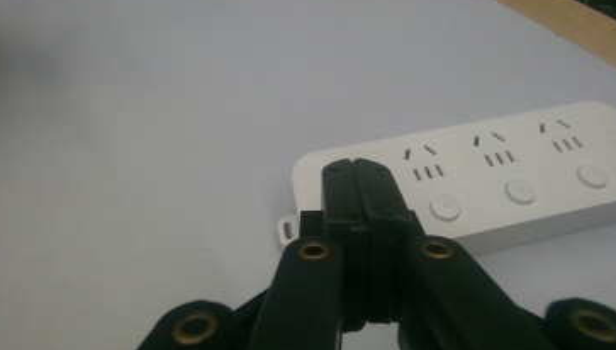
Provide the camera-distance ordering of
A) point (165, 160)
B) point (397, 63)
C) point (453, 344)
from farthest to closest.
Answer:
point (397, 63) > point (165, 160) > point (453, 344)

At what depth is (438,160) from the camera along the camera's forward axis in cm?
20.2

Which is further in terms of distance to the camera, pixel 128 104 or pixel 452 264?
pixel 128 104

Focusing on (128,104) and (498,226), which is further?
(128,104)

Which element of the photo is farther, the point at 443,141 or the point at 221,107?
the point at 221,107

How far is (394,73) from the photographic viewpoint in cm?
29.1

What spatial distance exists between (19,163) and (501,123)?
313 millimetres

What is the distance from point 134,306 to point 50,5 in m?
0.335

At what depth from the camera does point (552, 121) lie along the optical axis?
0.215 m

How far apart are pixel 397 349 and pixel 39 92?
0.316m

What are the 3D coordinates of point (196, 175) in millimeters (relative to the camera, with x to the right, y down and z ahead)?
(-73, 0, 241)

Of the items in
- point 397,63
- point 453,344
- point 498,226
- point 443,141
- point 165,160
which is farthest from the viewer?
point 397,63

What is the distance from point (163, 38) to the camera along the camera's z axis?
32.8 centimetres

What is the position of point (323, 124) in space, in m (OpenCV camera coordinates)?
(0.011, -0.036, 0.262)

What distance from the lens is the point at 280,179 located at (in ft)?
0.777

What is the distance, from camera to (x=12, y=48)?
32.4cm

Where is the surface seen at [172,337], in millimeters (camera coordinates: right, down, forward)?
(-20, 24, 56)

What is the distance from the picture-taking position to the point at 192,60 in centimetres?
30.9

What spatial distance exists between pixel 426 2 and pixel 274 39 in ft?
0.508

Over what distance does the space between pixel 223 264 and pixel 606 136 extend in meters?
0.230

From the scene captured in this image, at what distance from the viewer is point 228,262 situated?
0.678 feet

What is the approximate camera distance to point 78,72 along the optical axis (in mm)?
305

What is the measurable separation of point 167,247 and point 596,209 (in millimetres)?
233
